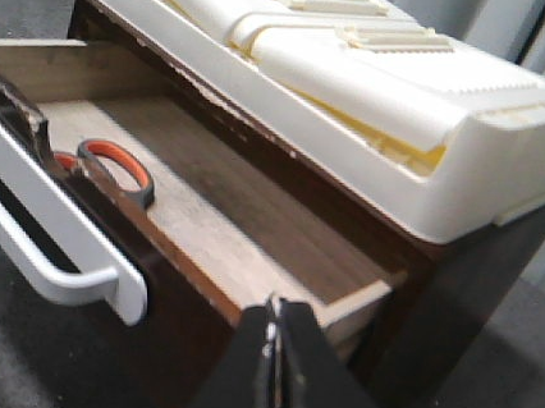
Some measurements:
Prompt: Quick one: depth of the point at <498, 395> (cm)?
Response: 57.7 cm

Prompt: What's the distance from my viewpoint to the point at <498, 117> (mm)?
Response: 311 mm

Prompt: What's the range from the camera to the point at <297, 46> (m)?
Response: 0.362 m

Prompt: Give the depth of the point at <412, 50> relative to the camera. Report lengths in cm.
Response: 43.4 cm

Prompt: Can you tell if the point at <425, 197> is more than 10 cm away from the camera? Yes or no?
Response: Yes

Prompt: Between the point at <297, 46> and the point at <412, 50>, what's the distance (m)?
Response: 0.111 m

